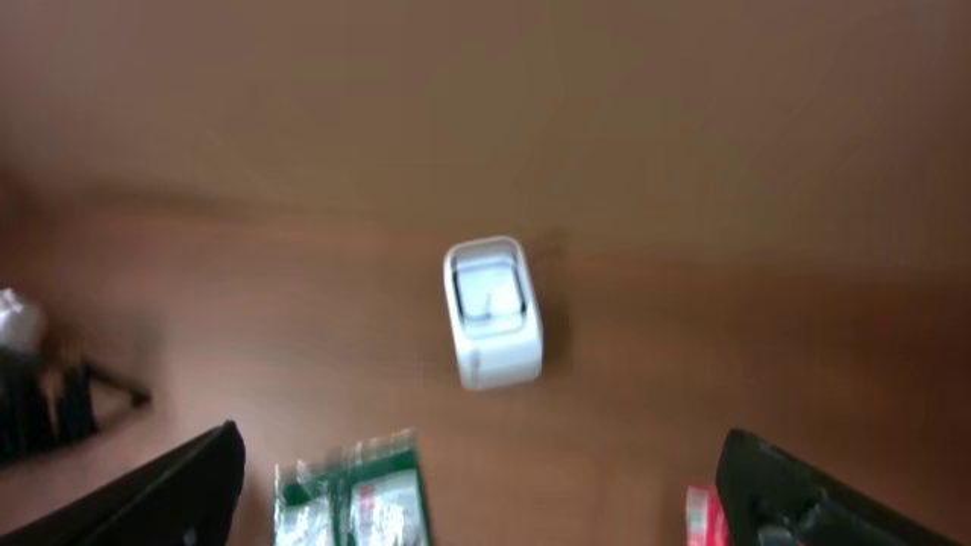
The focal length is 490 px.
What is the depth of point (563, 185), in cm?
59.7
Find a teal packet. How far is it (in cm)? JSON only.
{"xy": [349, 502], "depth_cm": 46.3}
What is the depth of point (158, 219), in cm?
80.3
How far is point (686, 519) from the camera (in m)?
0.434
